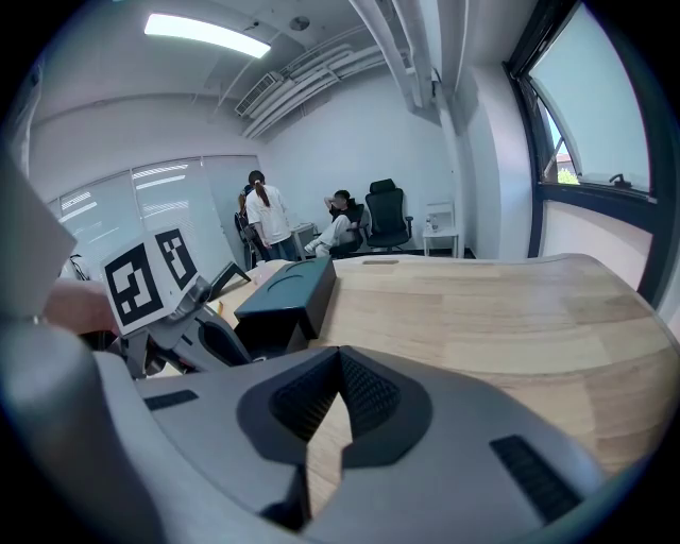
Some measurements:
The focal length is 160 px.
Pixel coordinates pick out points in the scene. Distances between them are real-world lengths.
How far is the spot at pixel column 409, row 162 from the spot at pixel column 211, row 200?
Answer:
about 3.03 m
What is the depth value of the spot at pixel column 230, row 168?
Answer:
about 2.23 m
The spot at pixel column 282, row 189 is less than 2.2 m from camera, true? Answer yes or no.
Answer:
no
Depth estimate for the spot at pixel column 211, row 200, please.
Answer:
about 2.07 m
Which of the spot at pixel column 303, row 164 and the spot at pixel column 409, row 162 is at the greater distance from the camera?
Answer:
the spot at pixel column 303, row 164
